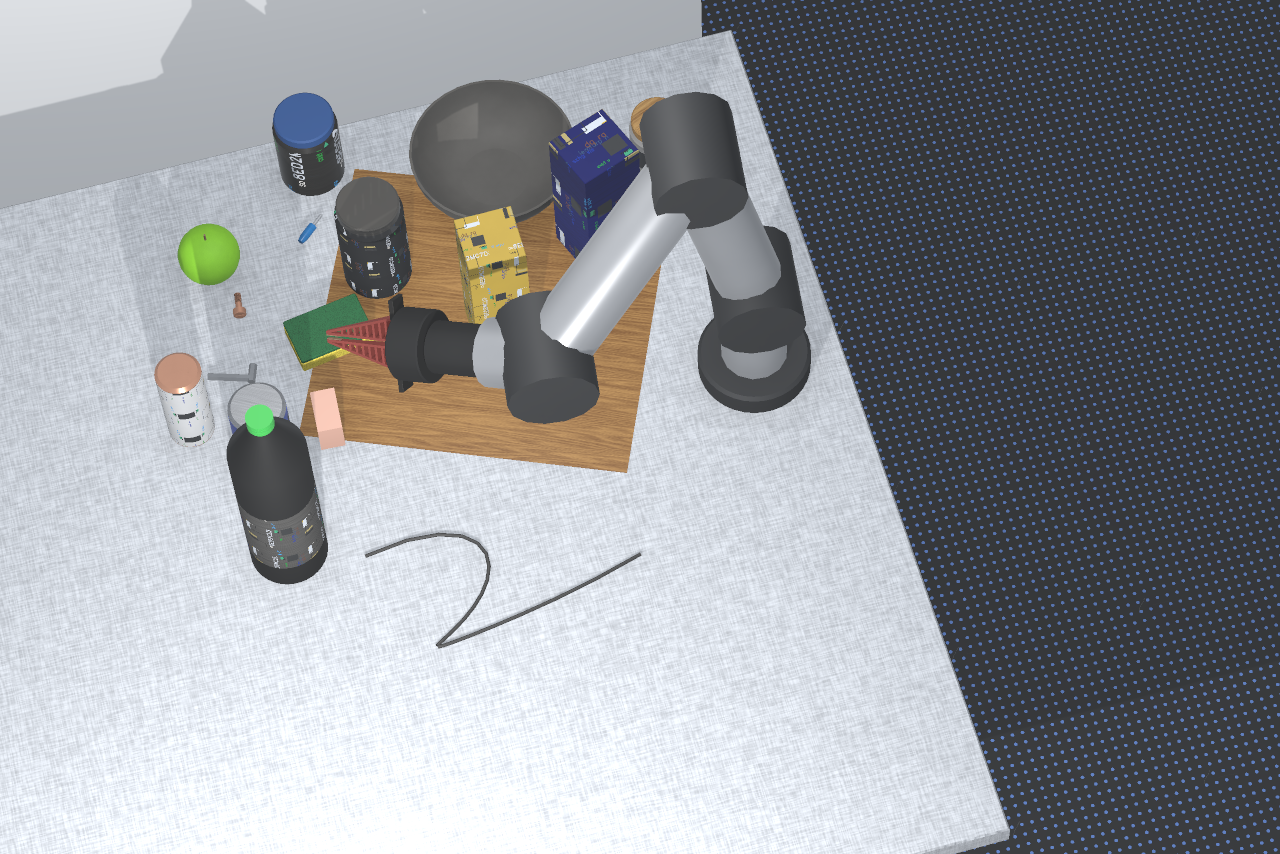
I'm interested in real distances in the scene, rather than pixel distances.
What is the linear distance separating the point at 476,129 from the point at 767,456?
556 millimetres

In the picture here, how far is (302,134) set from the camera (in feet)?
15.025

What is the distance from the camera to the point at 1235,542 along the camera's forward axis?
5449 millimetres

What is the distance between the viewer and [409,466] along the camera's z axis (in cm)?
450.0

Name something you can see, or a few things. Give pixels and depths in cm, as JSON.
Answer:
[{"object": "jar", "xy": [308, 144], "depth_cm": 457.9}, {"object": "hex key", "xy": [236, 377], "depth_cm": 455.3}]

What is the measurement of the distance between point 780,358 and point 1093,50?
1525mm

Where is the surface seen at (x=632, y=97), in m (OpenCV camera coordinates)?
(-0.009, -0.395, 4.734)

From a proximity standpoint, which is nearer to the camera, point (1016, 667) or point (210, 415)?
point (210, 415)

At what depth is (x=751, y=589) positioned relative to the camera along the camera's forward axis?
441.5 cm

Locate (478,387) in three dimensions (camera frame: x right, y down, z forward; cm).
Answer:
(-18.6, -4.6, 454.7)

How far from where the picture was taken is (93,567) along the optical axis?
4449 mm

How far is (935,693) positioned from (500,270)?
0.675m

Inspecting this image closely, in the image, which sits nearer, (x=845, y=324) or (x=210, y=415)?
(x=210, y=415)

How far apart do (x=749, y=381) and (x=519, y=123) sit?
0.454 m

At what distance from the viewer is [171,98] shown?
489.6cm

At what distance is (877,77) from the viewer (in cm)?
583.2

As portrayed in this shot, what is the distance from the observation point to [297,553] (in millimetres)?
4373

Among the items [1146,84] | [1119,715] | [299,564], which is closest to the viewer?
[299,564]
